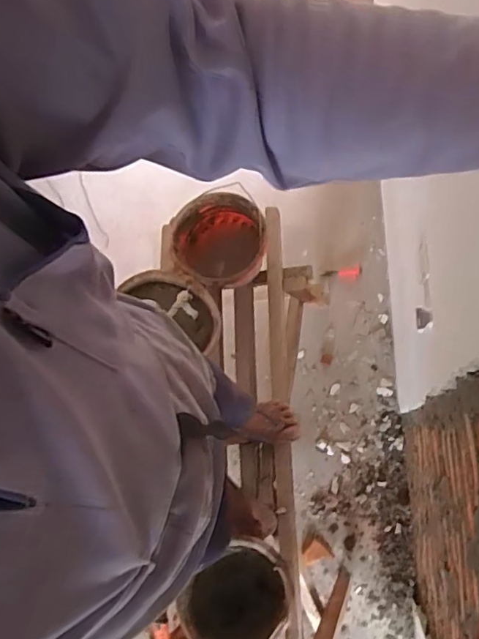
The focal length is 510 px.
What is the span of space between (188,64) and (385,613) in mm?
2084

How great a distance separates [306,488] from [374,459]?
29.6cm

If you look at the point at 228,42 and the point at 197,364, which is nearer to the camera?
the point at 228,42

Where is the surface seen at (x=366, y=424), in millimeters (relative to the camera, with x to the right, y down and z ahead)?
(540, 440, 2036)

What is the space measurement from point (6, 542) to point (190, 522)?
19.0cm

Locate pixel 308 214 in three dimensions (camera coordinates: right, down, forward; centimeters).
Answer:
(31.4, -43.0, 214.0)

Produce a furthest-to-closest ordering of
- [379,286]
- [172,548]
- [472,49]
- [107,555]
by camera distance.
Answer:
[379,286] → [172,548] → [107,555] → [472,49]

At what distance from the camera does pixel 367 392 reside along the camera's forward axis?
205.7cm

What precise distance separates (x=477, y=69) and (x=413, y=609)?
6.824 ft

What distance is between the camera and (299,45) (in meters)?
0.261

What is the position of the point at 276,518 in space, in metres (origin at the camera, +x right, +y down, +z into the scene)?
(0.106, 0.496, 1.261)

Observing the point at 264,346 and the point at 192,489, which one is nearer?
the point at 192,489

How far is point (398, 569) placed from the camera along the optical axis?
1.851 metres

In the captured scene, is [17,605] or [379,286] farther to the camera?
[379,286]

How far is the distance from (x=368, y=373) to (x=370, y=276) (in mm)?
413

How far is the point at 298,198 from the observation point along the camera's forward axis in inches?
84.04

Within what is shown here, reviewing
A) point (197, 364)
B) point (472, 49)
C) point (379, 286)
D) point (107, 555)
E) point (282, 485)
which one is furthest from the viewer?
point (379, 286)

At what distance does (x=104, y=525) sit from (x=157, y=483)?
52 mm

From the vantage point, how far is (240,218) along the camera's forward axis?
55.12 inches

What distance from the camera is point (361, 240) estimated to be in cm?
211.9

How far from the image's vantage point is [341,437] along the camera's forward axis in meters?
2.054

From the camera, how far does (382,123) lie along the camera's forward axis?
0.260 metres

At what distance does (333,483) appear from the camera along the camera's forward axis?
6.610 feet
